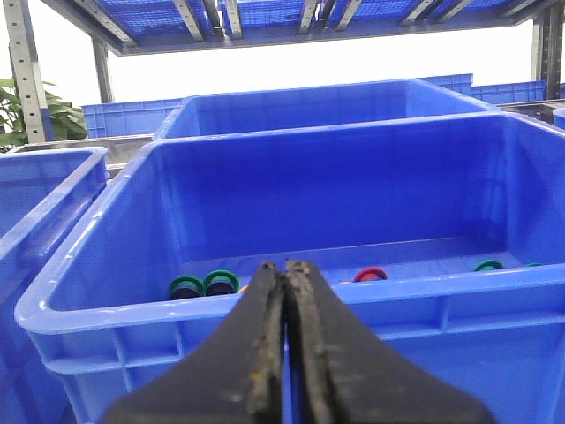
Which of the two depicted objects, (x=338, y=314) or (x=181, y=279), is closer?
(x=338, y=314)

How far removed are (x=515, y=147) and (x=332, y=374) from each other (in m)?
0.502

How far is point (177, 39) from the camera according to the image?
6.666ft

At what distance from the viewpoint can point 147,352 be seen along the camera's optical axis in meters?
0.216

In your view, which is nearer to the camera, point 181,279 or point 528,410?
point 528,410

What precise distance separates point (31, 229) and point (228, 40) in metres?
1.889

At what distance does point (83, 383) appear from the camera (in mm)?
223

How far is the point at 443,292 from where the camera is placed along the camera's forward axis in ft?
0.685

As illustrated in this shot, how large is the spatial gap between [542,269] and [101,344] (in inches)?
8.74

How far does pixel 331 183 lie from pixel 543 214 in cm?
22.4

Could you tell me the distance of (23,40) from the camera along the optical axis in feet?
4.098

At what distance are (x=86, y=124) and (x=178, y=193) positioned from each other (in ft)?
3.797

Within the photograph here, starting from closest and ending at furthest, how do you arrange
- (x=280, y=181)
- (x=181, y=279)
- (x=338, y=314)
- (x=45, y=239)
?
1. (x=338, y=314)
2. (x=45, y=239)
3. (x=181, y=279)
4. (x=280, y=181)

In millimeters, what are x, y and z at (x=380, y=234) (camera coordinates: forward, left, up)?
(553, -123, -54)

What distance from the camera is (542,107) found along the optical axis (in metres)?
1.199

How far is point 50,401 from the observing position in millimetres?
317

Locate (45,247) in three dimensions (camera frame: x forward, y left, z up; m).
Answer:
(0.322, 0.175, -0.041)

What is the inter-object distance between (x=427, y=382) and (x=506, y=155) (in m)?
0.509

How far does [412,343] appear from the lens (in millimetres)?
229

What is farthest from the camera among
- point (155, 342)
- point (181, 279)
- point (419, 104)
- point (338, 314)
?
point (419, 104)

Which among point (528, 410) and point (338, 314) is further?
point (528, 410)

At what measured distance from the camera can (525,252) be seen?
0.485 m

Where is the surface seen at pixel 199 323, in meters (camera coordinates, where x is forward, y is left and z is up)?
(0.210, 0.041, -0.063)
